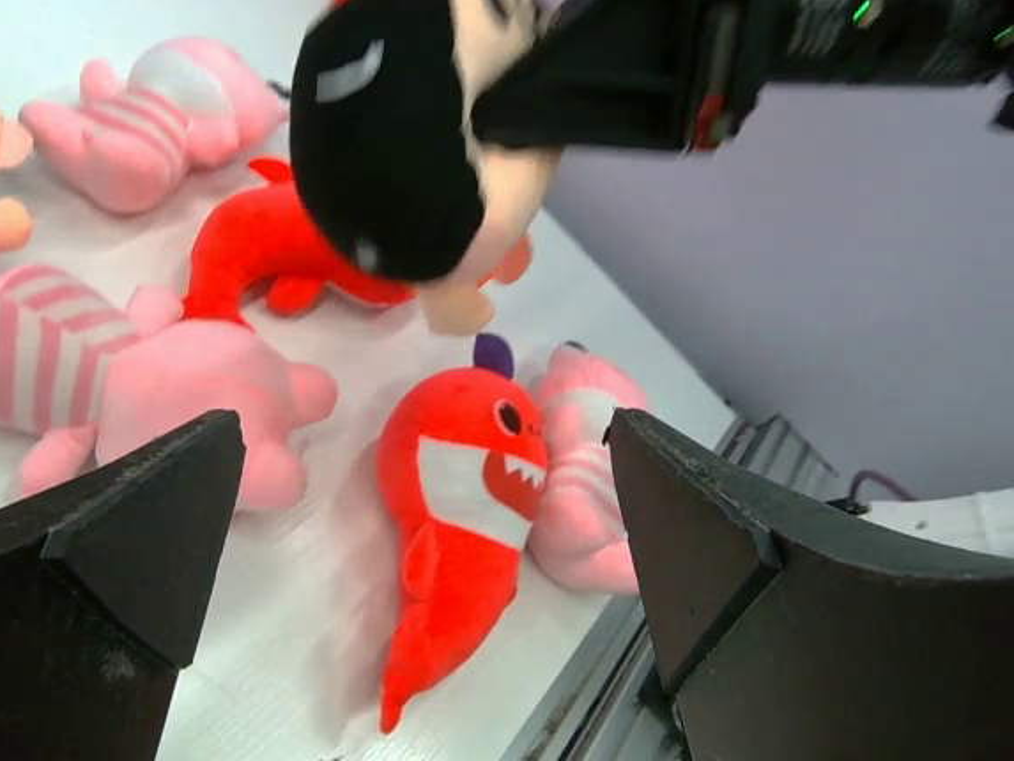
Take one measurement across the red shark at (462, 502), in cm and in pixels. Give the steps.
Physical span ≈ 17.0 cm
Opposite edges: (462, 368), (462, 662)
Span in pixels = 662 − 368 = 294 px
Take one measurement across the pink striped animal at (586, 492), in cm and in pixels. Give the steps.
Physical span ≈ 16.6 cm
Opposite edges: (582, 588), (593, 357)
Span in pixels = √((593 − 582)² + (588 − 357)²) = 231 px
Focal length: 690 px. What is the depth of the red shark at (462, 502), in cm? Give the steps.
Distance = focal length × physical span ÷ span in pixels = 690 × 17.0 ÷ 294 = 39.9 cm
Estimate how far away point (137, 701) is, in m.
0.101
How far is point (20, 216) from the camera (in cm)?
37.3
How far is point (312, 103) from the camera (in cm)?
23.1
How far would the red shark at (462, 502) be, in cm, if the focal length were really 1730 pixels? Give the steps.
Distance = focal length × physical span ÷ span in pixels = 1730 × 17.0 ÷ 294 = 100.0 cm
